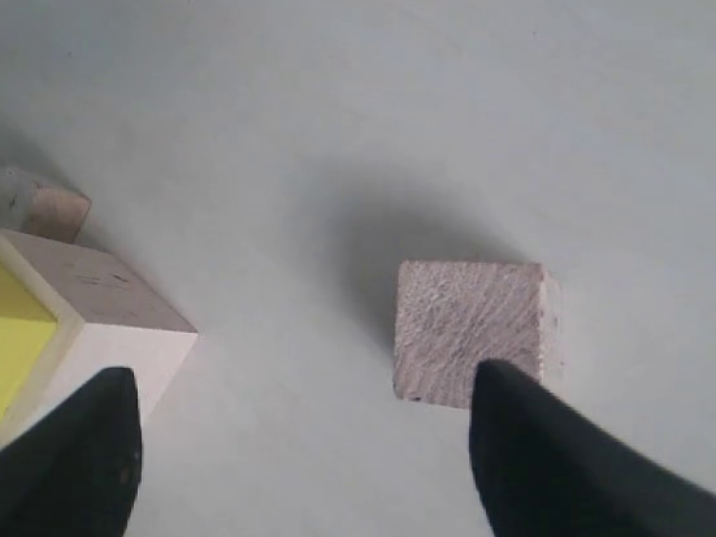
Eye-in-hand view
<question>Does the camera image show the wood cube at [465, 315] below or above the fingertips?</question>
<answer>Above</answer>
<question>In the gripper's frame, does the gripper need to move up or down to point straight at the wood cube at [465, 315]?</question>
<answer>Down</answer>
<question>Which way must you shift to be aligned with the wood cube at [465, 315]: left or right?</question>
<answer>Right</answer>
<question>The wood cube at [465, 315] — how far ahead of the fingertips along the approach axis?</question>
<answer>9.4 centimeters</answer>
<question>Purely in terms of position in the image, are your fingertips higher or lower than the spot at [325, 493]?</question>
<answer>Higher</answer>
